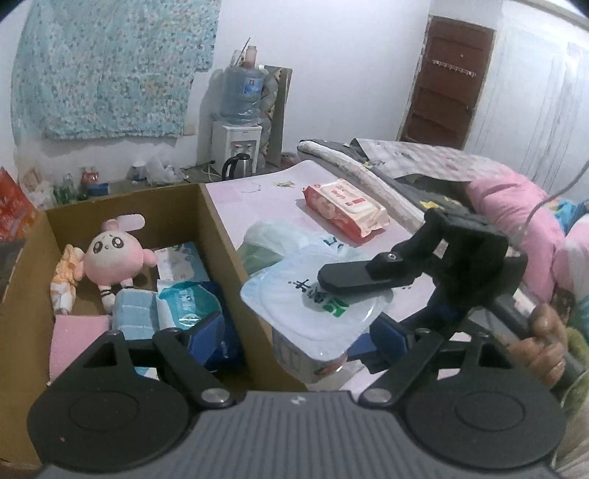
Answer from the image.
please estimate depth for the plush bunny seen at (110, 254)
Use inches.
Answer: 12.6 in
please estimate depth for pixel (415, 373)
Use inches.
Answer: 2.7 in
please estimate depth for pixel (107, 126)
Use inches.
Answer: 50.4 in
